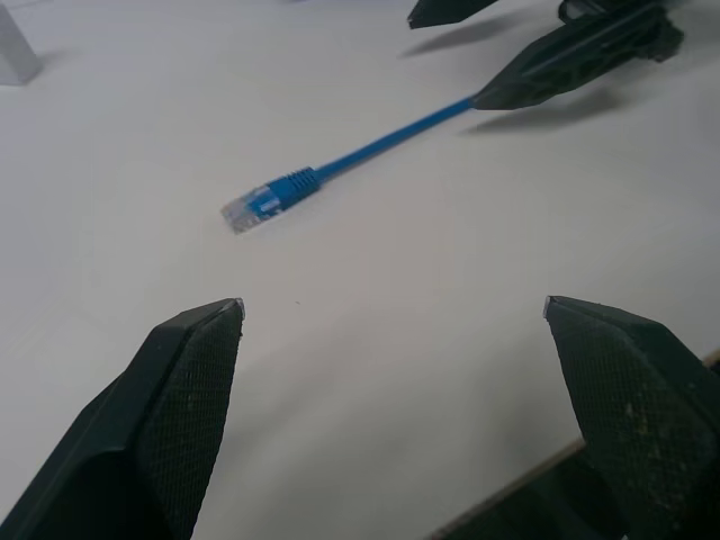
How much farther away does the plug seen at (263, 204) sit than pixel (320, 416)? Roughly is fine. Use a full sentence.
From the camera, the plug seen at (263, 204) is more distant than pixel (320, 416) by 6 centimetres.
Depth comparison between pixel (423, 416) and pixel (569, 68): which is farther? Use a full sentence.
Out of pixel (423, 416) and pixel (569, 68), the one further from the camera is pixel (569, 68).
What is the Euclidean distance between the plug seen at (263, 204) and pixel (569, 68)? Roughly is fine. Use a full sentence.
The distance from the plug seen at (263, 204) to pixel (569, 68) is 14 centimetres.
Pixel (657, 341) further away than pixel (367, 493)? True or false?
false
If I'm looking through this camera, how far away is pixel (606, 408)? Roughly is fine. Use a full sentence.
The range from the camera to pixel (606, 408) is 8 centimetres.
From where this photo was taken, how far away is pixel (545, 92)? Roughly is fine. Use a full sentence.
From the viewpoint of this photo, pixel (545, 92) is 19 centimetres away.
